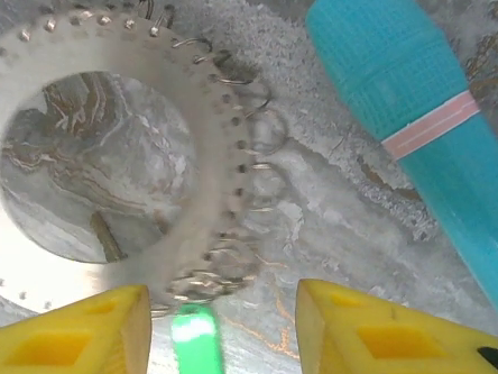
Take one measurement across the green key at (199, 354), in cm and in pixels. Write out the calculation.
True size ≈ 2.2 cm
Endpoints: (177, 357), (221, 352)
Size in the image = √((221 − 177)² + (357 − 352)²) = 44 px
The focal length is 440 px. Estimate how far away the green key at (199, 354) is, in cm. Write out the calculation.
Distance from the camera = focal length × true size / size in the image = 440 × 2.2 / 44 = 22.0 cm
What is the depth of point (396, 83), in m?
0.16
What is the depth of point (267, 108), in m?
0.21
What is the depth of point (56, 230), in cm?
24.7
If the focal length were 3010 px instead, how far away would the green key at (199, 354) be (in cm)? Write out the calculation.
Distance from the camera = focal length × true size / size in the image = 3010 × 2.2 / 44 = 150.5 cm
